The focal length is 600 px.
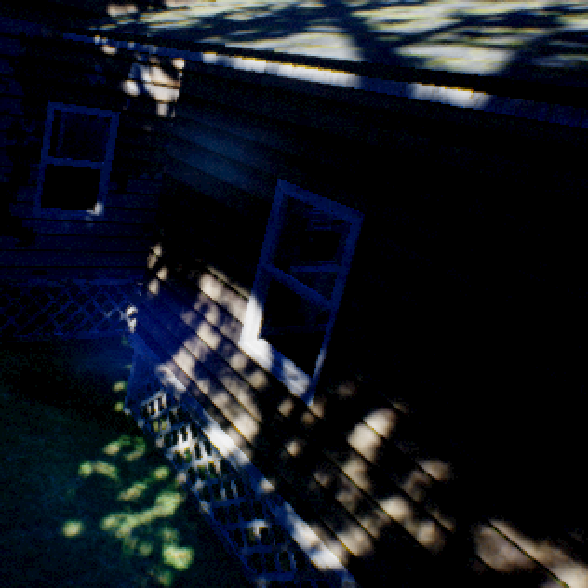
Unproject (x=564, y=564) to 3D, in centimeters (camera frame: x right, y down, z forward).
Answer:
(134, 137, 353)

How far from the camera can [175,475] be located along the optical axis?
6717 millimetres

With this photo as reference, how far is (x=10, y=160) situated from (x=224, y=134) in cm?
335

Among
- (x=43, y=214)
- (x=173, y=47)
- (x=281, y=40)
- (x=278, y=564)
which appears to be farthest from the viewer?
(x=43, y=214)

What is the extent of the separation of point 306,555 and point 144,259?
5302 mm

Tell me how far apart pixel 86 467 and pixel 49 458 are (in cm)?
42

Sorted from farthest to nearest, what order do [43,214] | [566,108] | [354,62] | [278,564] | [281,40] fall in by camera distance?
[43,214], [278,564], [281,40], [354,62], [566,108]

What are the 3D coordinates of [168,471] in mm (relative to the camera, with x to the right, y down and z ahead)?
(-1454, 1973, 6773)

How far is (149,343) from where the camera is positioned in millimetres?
7009

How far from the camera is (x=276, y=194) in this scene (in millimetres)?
5145

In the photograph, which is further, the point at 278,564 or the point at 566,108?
the point at 278,564

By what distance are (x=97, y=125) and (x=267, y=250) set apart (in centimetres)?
1448

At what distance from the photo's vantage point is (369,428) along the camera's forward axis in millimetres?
4483

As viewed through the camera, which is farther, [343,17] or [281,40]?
[343,17]

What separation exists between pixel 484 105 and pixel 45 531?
17.2 feet

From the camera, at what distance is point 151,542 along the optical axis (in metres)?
5.76

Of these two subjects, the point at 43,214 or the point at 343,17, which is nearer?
the point at 343,17

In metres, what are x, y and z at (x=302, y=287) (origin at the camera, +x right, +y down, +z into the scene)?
(0.03, -0.07, 4.94)

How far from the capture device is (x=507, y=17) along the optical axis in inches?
137

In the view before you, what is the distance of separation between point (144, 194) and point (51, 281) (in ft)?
6.17

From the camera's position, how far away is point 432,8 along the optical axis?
13.8ft

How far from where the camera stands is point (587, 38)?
272 centimetres

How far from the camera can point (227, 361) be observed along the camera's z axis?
5783 mm
